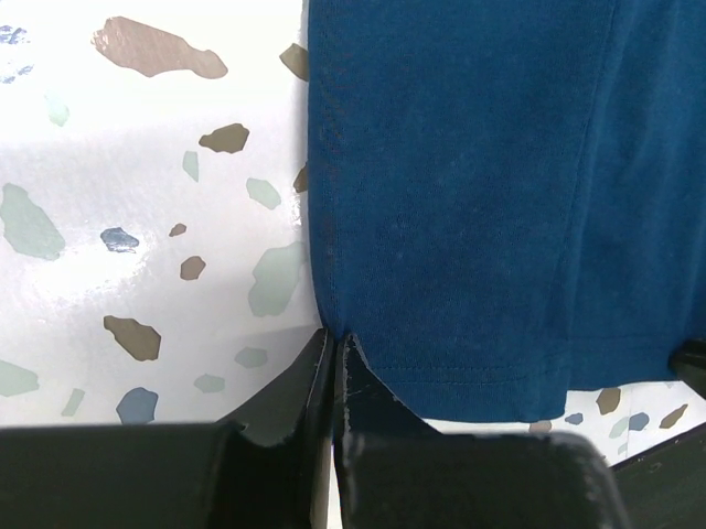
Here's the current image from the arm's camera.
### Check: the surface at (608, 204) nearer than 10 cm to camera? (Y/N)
N.

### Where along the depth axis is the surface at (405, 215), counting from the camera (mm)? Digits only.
147

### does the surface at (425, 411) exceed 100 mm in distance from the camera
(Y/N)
Y.

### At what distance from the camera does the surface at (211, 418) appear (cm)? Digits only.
14.9

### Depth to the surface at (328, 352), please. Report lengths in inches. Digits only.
4.7

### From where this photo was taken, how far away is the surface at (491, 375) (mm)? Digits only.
179

